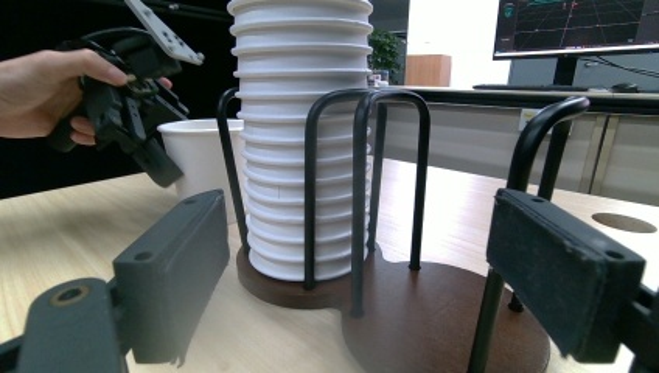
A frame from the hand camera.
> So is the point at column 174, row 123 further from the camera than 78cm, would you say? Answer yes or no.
no
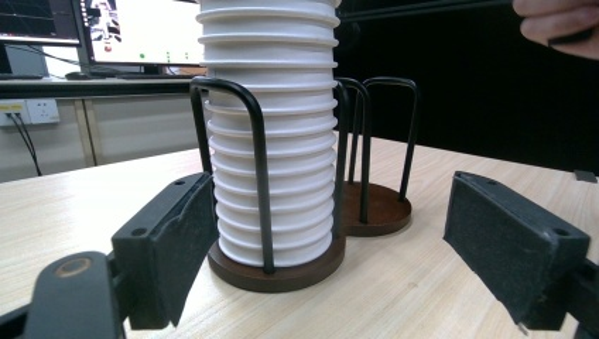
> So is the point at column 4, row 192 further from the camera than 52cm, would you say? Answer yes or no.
no
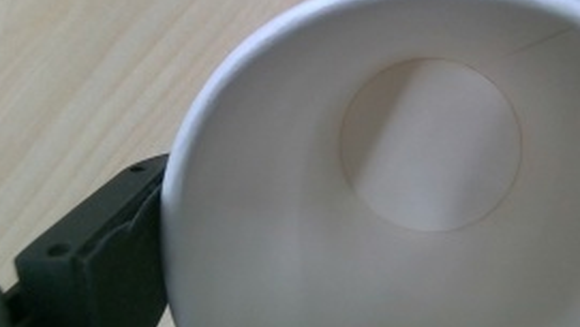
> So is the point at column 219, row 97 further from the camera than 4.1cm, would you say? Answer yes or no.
yes
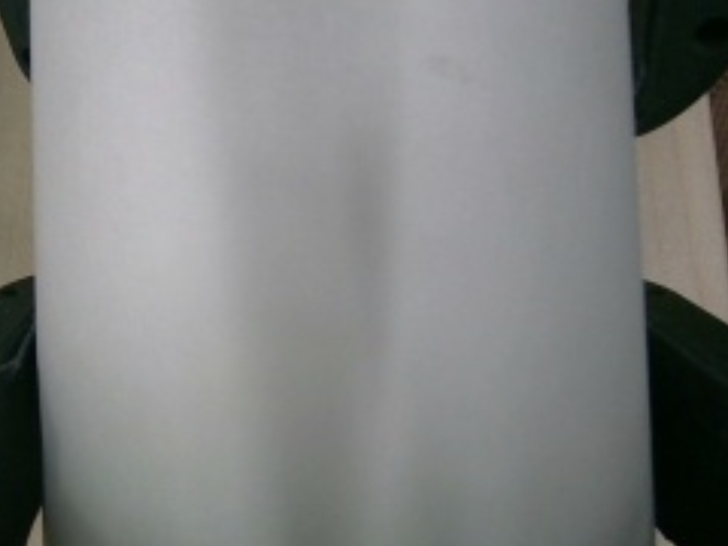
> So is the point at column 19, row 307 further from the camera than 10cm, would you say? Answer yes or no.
no
